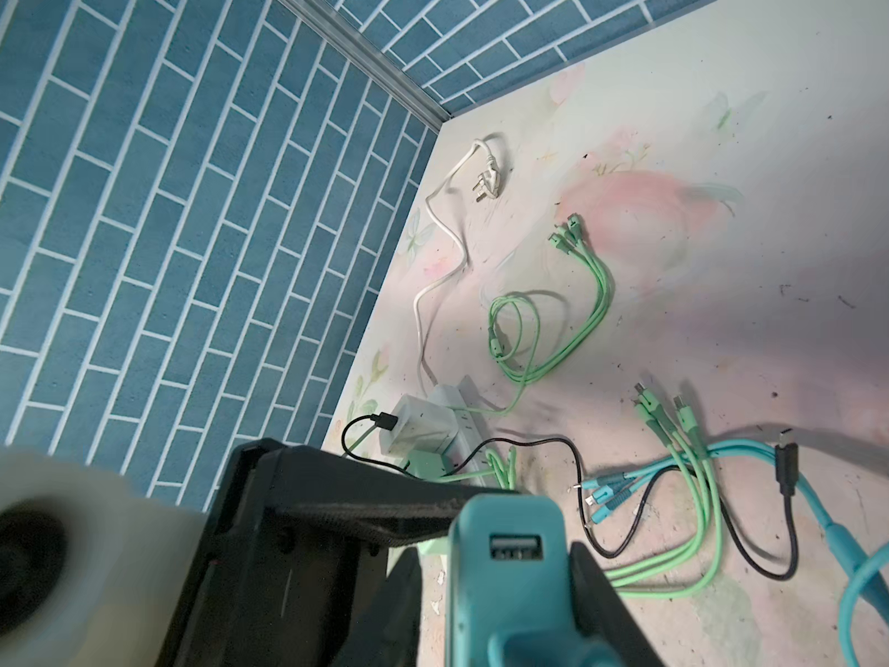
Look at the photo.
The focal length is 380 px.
If the white adapter seen at (418, 427) gets picked up only if it is not farther from the camera than the plug seen at (508, 582), does the white adapter seen at (418, 427) get picked up?
Answer: no
To bring the camera into contact with one of the plug seen at (508, 582) or the white adapter seen at (418, 427), which needs less travel?
Answer: the plug
